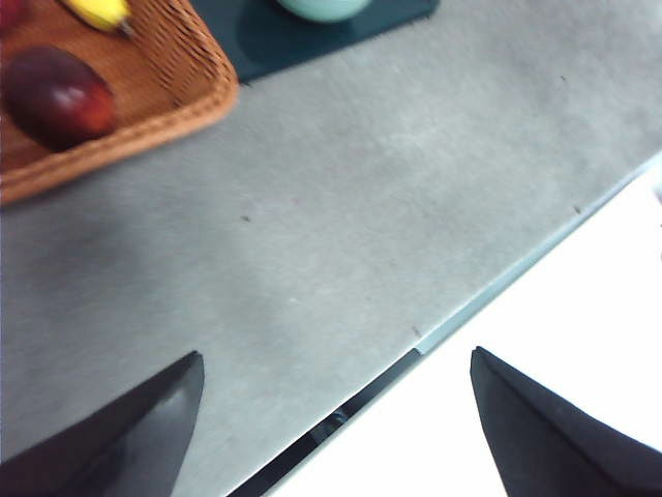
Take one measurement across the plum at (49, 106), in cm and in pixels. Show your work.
Real size ≈ 5.6 cm
Endpoints: (24, 132), (89, 67)
Size in pixels = √((89 - 24)² + (132 - 67)²) = 92 px
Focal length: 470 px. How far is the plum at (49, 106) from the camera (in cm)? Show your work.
Depth = focal length × real size / size in pixels = 470 × 5.6 / 92 = 28.6 cm
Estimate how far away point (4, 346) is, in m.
0.284
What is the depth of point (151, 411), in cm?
9.4
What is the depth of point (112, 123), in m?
0.312
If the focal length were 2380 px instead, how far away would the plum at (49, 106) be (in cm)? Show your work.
Depth = focal length × real size / size in pixels = 2380 × 5.6 / 92 = 144.9 cm
